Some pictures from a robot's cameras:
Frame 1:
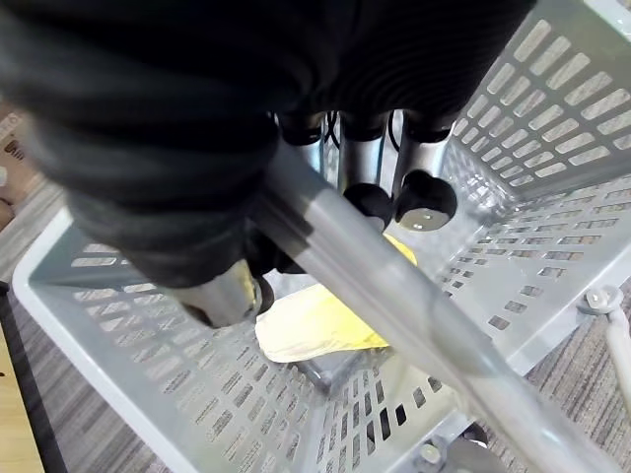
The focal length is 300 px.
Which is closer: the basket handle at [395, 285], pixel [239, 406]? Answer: the basket handle at [395, 285]
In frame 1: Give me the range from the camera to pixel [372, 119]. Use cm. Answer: 10 centimetres
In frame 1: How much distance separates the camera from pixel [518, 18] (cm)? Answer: 6 centimetres
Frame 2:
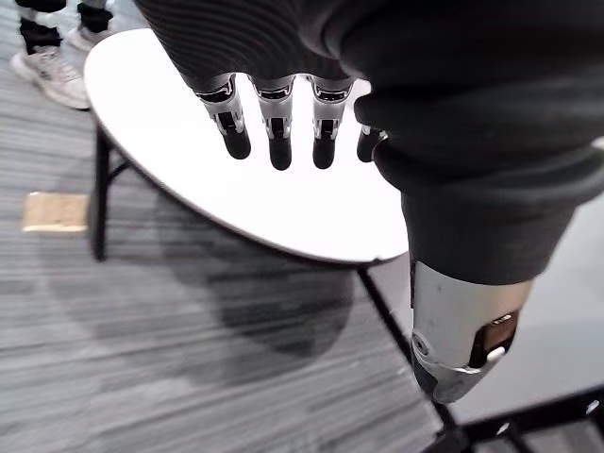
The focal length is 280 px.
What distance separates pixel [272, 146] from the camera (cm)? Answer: 18 centimetres
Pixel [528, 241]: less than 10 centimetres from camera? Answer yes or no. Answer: yes
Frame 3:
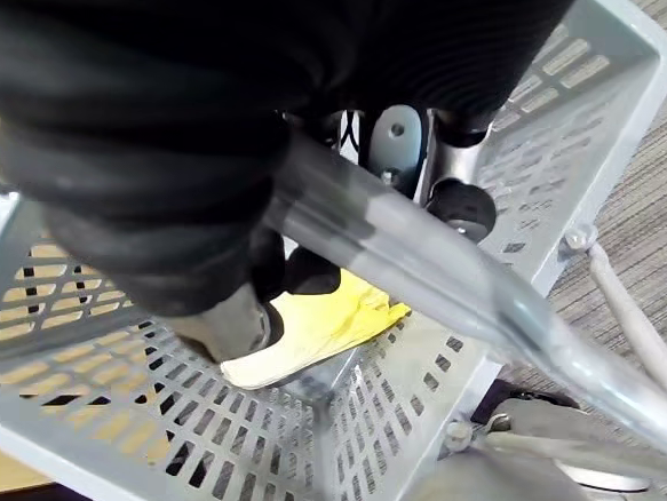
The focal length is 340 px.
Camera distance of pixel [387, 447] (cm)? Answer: 23 centimetres
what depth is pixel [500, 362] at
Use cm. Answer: 19 centimetres
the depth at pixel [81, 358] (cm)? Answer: 23 centimetres
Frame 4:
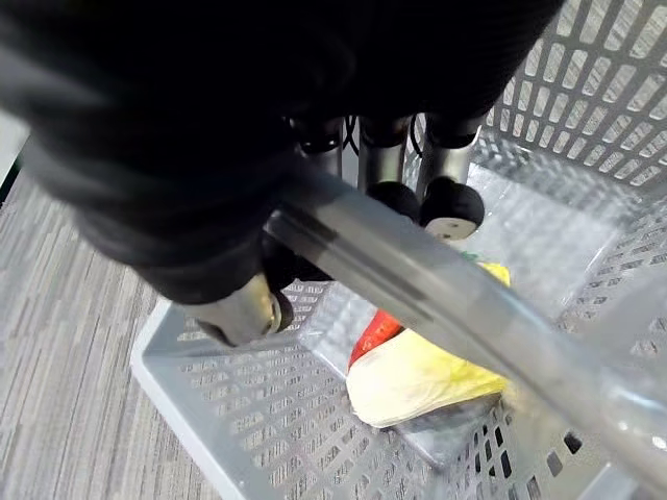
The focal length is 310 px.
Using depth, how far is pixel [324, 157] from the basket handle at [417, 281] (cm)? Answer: 6 centimetres
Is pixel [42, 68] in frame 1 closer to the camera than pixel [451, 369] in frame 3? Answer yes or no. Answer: yes
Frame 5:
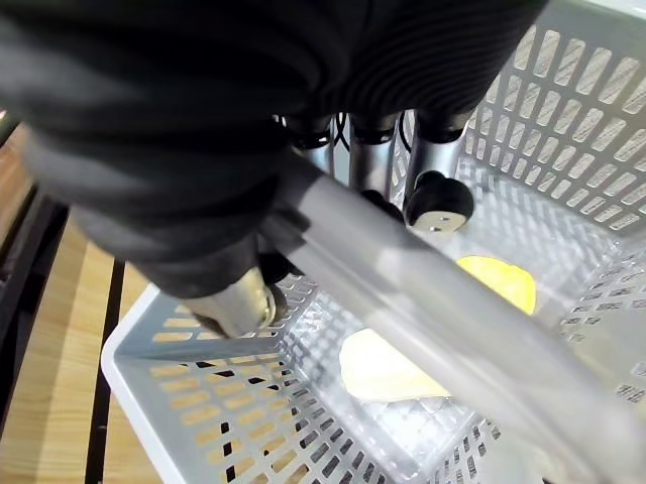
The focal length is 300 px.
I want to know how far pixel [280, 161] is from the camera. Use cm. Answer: 7 centimetres
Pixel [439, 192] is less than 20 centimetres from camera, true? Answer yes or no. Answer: yes
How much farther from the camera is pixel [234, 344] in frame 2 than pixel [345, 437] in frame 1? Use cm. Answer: 42 centimetres
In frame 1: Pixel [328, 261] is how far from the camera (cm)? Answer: 8 centimetres
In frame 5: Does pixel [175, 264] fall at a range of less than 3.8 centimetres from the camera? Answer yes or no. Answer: no
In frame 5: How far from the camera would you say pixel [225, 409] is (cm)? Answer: 24 centimetres
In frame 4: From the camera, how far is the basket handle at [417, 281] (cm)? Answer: 8 centimetres
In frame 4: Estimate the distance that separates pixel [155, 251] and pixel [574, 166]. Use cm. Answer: 36 centimetres
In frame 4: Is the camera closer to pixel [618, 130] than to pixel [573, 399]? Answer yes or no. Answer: no
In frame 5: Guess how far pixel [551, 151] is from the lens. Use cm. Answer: 25 centimetres
